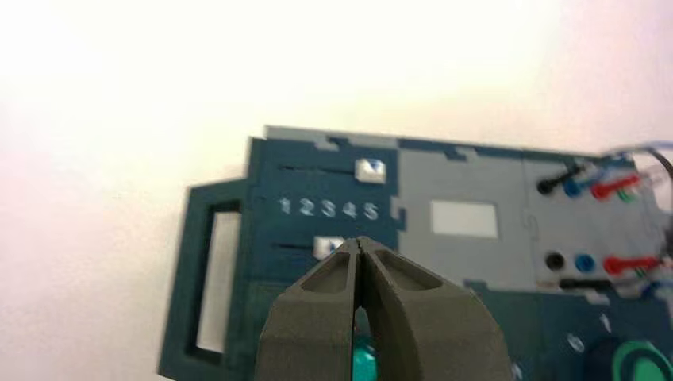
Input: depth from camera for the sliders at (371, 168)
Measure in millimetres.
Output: 239 mm
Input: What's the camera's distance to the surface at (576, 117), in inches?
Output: 15.3 in
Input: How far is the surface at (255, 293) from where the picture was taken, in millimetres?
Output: 219 mm
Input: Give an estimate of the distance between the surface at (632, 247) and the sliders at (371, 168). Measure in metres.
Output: 0.206 m
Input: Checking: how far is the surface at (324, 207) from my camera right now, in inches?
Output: 9.4 in
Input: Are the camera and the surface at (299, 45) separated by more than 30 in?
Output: no
